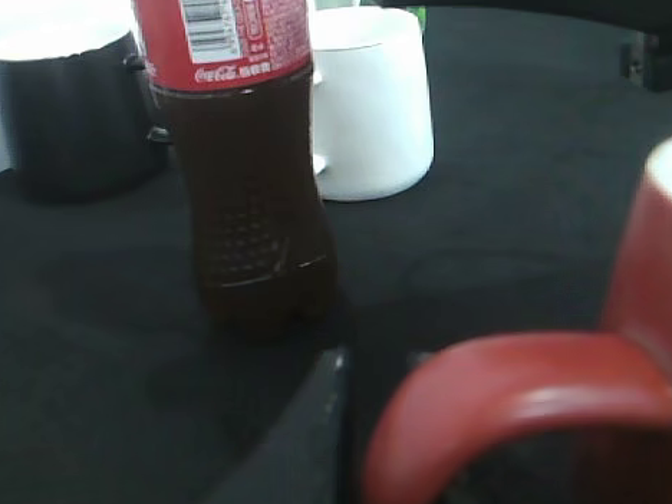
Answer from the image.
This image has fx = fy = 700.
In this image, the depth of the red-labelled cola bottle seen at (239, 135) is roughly 0.240 m.
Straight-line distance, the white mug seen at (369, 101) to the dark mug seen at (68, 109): 0.166 m.
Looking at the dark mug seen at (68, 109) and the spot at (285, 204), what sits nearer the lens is the spot at (285, 204).
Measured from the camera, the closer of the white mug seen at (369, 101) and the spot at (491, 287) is the spot at (491, 287).
